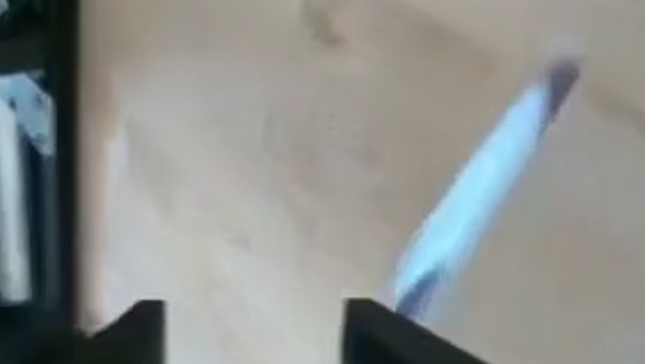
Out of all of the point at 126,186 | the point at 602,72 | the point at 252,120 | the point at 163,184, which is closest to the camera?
the point at 602,72

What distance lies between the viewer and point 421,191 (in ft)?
0.93

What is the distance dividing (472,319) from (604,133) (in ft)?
0.29

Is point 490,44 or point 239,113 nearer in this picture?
point 490,44

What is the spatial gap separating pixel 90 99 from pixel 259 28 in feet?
0.70

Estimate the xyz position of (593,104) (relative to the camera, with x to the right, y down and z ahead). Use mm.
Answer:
(74, -22, 224)

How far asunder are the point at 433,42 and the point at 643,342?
112 mm

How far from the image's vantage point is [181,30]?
38.2cm

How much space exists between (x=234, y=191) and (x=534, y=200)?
174 mm

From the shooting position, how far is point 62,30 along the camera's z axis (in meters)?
0.47

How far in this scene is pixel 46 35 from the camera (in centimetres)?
47.1

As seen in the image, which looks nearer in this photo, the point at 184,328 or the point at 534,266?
the point at 534,266

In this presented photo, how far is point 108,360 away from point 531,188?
189mm

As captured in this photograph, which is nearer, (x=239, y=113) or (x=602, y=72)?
(x=602, y=72)

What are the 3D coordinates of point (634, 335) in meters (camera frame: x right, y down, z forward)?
(0.088, 0.045, 0.234)

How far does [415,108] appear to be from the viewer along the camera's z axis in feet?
0.90

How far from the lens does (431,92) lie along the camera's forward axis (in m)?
0.27

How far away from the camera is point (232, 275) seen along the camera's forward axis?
0.41 metres

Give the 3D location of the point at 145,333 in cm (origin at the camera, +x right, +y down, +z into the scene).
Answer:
(-2.2, 1.9, 8.9)

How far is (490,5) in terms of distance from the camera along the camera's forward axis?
0.24 meters

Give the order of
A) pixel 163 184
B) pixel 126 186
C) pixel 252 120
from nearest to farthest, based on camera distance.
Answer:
1. pixel 252 120
2. pixel 163 184
3. pixel 126 186

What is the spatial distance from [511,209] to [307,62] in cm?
10.5

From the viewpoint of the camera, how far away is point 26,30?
47.1cm
